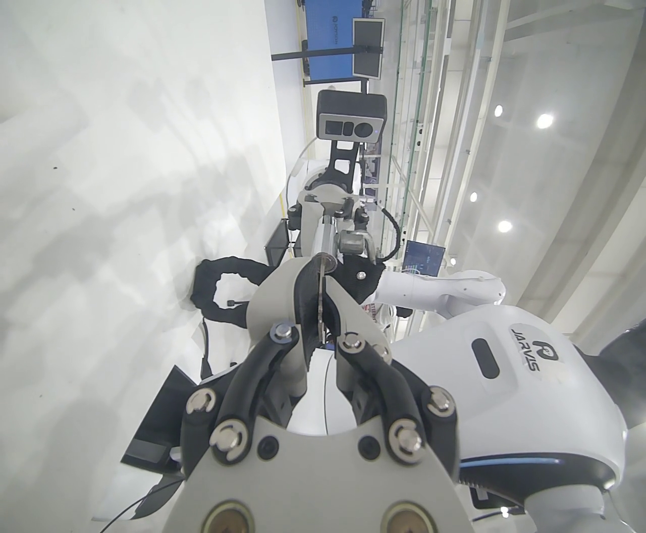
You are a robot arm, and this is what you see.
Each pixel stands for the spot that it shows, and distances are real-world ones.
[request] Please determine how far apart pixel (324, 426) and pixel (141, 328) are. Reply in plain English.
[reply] Between pixel (324, 426) and pixel (141, 328), the distance is 31.8 cm.
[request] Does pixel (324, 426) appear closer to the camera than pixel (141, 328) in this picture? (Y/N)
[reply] N
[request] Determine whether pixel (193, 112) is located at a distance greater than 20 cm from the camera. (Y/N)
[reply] Y
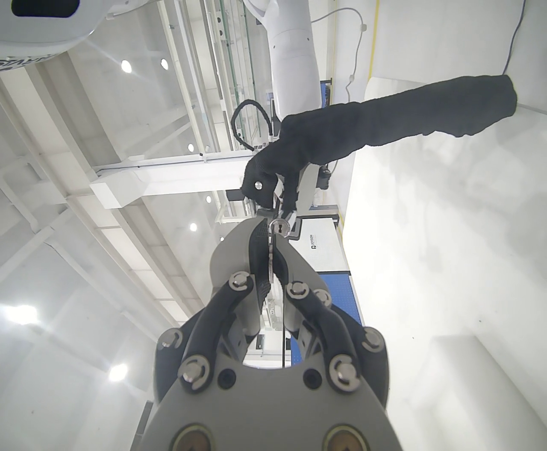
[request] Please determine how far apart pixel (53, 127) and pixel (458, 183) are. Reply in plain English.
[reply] Between pixel (53, 127) and pixel (458, 183), the distance is 508.8 cm.
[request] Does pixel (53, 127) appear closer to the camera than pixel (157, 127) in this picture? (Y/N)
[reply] Y
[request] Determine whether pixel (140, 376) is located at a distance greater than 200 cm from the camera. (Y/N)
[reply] Y
